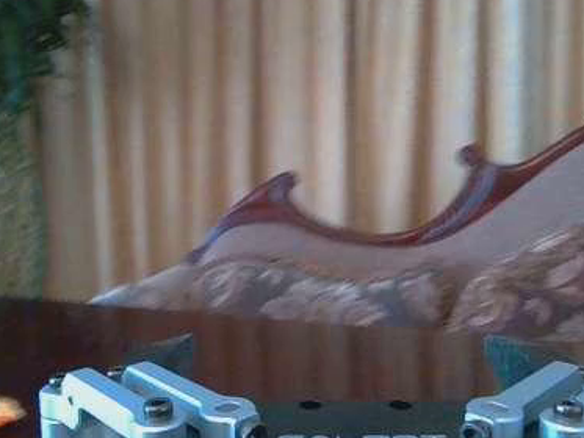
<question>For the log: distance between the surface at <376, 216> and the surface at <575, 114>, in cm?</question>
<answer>Approximately 80.9 cm.</answer>
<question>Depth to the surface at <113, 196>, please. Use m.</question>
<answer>2.737 m or so.</answer>
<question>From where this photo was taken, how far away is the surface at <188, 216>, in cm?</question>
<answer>The camera is 266.6 cm from the surface at <188, 216>.</answer>
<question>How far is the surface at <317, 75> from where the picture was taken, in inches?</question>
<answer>I'd estimate 94.1 in.</answer>
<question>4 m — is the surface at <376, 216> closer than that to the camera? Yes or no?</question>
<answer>Yes.</answer>
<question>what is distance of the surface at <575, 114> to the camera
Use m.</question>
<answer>Depth: 2.119 m.</answer>
